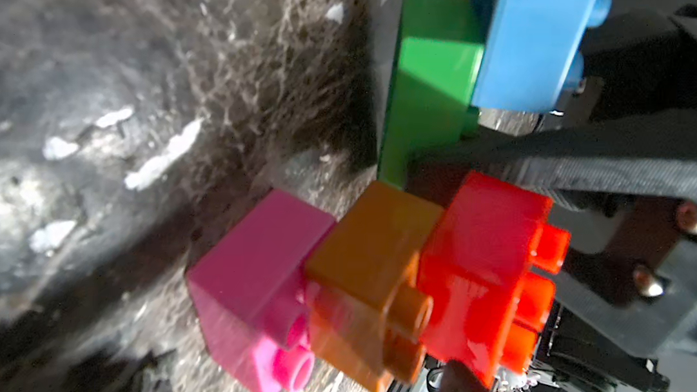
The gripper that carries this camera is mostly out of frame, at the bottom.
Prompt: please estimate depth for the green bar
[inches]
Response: Approximately 4.3 inches

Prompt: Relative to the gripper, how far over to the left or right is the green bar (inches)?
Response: 1.3 inches right

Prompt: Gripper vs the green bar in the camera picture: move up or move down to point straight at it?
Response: Up

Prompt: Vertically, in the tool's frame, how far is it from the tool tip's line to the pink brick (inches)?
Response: 0.8 inches up

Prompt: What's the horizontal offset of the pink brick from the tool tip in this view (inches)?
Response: 0.3 inches left

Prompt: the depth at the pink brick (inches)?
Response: Approximately 3.6 inches

